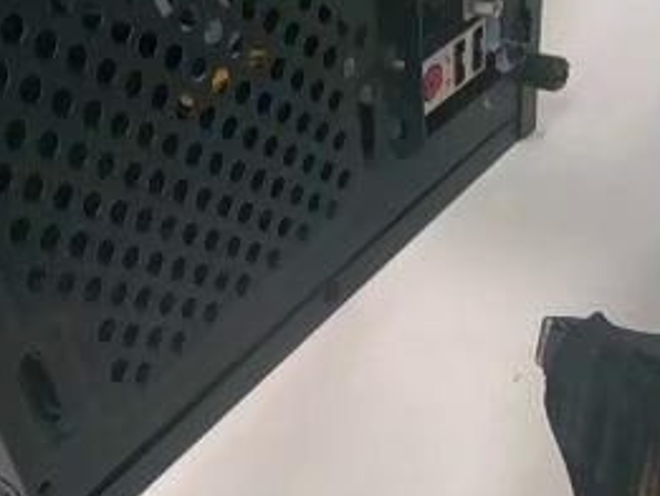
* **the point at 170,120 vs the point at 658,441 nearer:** point at 658,441
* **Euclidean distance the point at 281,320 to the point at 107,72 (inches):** 3.3
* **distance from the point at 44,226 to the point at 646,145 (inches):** 7.4
